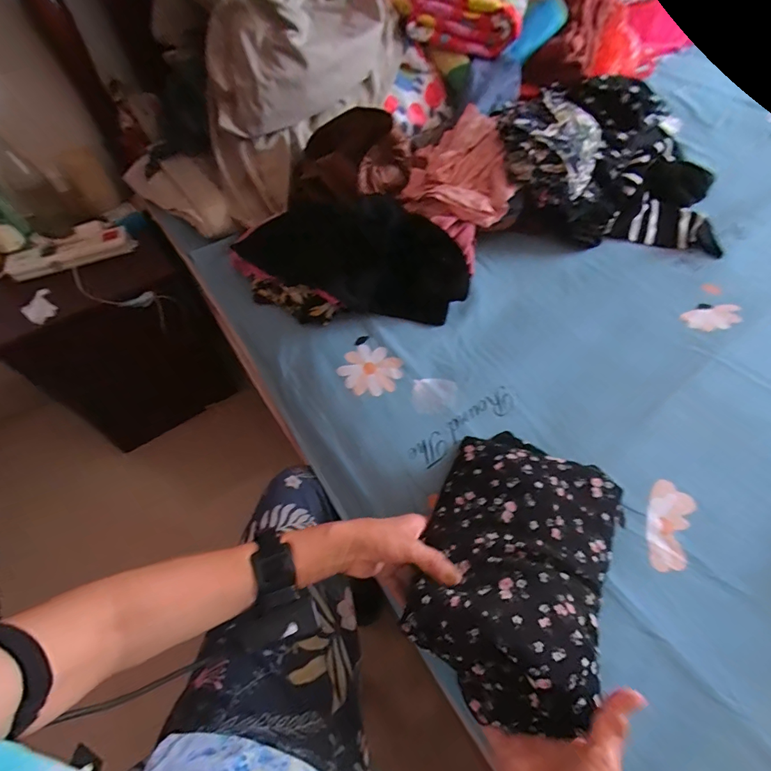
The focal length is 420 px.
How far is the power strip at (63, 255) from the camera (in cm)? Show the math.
Endpoints: (4, 272), (131, 236)
True size ≈ 28.9 cm
Apparent size = √((131 - 4)² + (272 - 236)²) = 132 px
Distance = focal length · true size / apparent size = 420 · 28.9 / 132 = 92.0 cm
